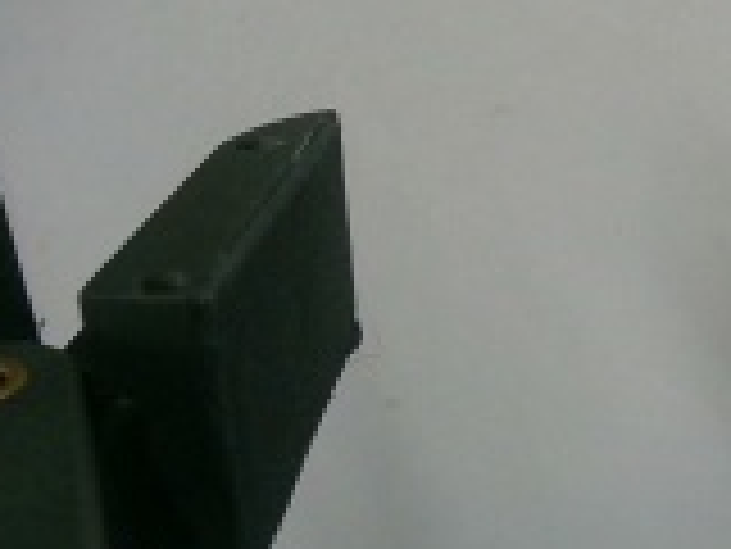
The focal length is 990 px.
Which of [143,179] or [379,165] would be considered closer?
[379,165]

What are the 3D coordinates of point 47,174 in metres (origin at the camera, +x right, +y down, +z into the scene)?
(-0.071, -0.024, 0.247)

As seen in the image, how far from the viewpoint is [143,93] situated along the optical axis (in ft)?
0.803

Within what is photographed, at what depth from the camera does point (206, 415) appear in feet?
0.249

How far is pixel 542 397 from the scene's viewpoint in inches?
6.30

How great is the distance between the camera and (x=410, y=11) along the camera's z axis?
21.7cm

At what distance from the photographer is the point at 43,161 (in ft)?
0.818

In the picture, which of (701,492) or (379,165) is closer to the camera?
(701,492)

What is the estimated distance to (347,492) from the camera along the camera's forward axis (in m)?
0.169

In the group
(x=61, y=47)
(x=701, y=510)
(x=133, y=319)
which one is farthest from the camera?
(x=61, y=47)

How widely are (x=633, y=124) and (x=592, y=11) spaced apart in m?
0.031

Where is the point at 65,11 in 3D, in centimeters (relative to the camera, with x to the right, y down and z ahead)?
(-7.6, -6.9, 27.6)

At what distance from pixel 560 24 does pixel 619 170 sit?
40mm

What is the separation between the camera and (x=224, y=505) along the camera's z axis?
0.260ft

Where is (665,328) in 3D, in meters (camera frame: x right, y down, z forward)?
(0.048, 0.009, 0.155)

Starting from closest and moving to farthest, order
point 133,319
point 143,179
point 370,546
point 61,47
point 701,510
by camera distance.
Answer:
1. point 133,319
2. point 701,510
3. point 370,546
4. point 143,179
5. point 61,47

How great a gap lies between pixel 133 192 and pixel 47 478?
0.168 metres

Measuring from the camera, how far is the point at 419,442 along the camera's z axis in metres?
0.167

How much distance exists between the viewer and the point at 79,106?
0.253 meters

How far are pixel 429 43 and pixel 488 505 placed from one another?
0.331 feet

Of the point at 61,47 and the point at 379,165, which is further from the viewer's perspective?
the point at 61,47

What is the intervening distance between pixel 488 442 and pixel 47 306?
0.108 metres
